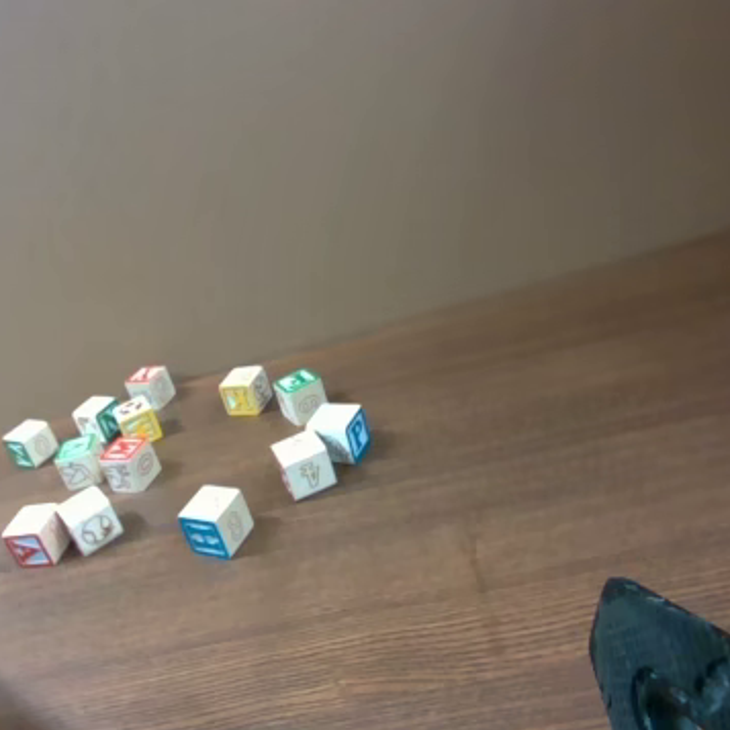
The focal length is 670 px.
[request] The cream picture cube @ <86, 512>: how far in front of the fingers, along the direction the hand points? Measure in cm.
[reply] 28.4 centimetres.
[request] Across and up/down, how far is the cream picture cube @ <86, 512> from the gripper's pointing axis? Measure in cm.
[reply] Left 12.5 centimetres, then down 19.7 centimetres.
